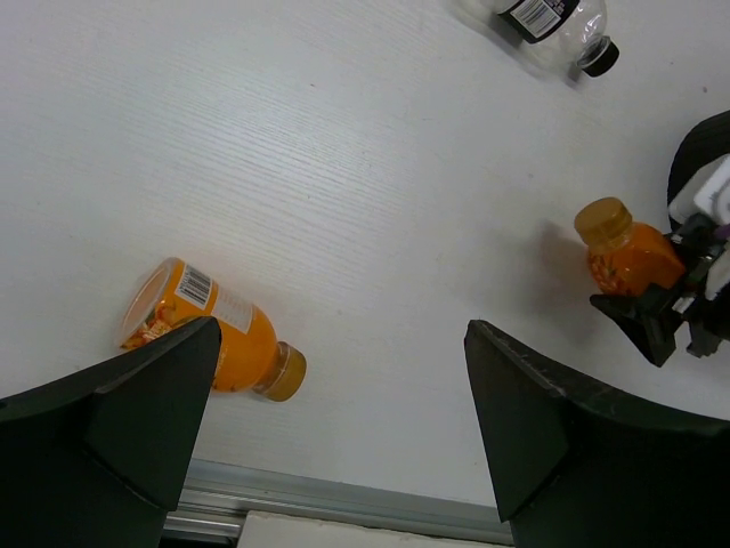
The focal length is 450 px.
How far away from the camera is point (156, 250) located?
308 mm

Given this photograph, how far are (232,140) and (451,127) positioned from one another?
182mm

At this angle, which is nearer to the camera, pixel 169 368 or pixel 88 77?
pixel 169 368

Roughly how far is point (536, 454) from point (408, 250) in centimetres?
28.5

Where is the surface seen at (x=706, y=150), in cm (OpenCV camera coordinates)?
(35.8, -13.1, 45.3)

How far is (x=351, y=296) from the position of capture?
0.356 metres

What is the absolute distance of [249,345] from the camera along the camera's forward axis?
0.900ft

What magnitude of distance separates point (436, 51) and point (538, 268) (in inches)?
8.34

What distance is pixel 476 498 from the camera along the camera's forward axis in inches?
15.94

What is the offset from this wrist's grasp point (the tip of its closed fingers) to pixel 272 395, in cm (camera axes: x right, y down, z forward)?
(-5.2, 6.3, 15.7)

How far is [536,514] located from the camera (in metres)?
0.091

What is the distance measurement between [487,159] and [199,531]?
377 mm

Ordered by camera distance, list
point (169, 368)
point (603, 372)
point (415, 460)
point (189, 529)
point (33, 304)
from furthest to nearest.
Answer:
point (603, 372) → point (415, 460) → point (189, 529) → point (33, 304) → point (169, 368)

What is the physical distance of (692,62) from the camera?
0.473 metres

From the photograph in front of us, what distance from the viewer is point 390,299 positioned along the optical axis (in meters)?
0.367

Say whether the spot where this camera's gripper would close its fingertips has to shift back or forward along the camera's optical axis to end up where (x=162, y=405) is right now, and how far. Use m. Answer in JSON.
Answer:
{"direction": "back", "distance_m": 0.041}

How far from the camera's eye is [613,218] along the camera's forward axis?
0.362 metres

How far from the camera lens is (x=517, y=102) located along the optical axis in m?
0.401

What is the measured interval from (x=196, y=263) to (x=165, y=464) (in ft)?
0.737

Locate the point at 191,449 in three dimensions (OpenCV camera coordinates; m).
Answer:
(-0.047, 0.049, 0.127)

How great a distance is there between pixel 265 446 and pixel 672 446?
32.5 centimetres

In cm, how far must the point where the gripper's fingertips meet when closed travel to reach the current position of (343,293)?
20.5

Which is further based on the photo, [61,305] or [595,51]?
[595,51]

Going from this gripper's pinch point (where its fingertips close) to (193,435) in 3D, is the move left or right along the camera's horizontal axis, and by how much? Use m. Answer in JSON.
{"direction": "left", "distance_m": 0.042}

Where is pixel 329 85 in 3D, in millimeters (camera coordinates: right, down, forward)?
(-21, -149, 343)

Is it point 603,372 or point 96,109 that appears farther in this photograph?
point 603,372

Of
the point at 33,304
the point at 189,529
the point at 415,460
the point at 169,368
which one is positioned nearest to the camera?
the point at 169,368
